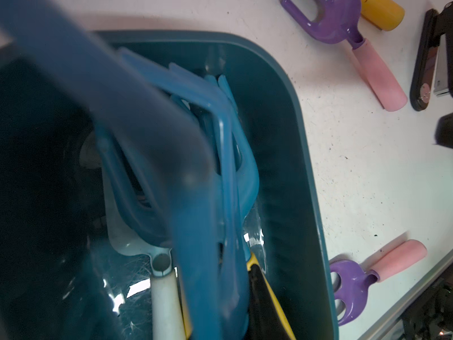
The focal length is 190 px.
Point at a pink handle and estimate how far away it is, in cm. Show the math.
Location: (389, 92)
Edge pixels: (360, 46), (399, 109)
Size in the image = √((399 − 360)² + (109 − 46)²) = 74 px
Actual size ≈ 9.5 cm
Depth = focal length × actual size / size in the image = 190 × 9.5 / 74 = 24.4 cm
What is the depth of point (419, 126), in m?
0.304
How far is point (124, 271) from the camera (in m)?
0.143
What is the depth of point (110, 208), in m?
0.130
